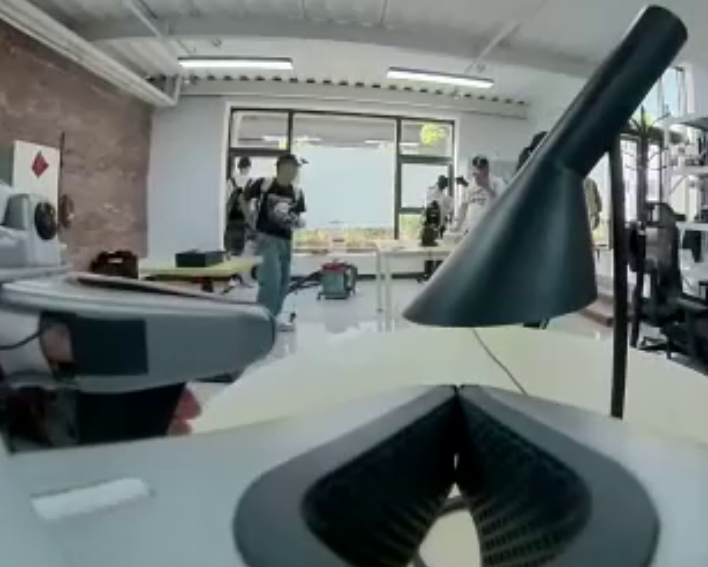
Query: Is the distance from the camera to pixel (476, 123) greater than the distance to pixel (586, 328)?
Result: yes
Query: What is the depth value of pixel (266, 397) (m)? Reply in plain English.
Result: Looks like 0.60 metres.
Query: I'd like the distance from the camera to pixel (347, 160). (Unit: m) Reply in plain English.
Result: It's roughly 3.78 metres from the lens.
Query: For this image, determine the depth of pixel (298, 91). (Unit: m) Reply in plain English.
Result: Looks like 3.66 metres.
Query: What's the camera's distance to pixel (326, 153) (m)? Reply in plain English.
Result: It's roughly 3.79 metres from the lens.
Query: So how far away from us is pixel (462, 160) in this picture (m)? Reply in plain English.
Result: That's 3.67 metres.
